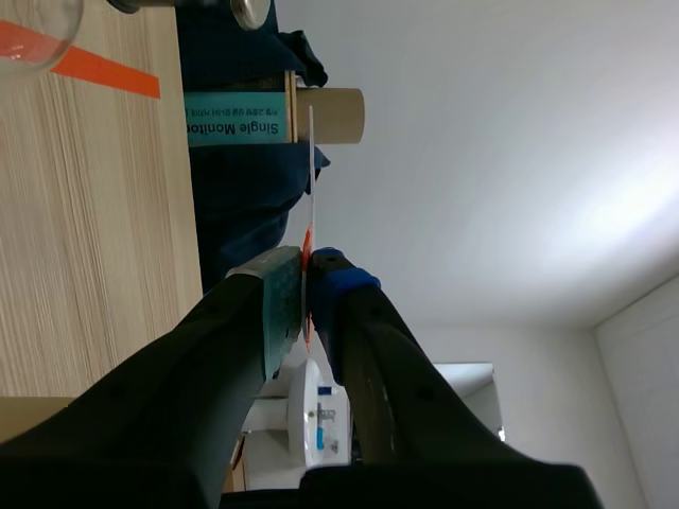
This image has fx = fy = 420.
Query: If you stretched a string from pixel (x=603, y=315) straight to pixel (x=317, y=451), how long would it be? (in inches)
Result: 71.5 inches
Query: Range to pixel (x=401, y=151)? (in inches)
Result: 50.1 inches
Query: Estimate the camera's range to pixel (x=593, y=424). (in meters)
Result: 2.343 meters
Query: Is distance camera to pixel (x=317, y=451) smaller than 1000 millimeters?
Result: no
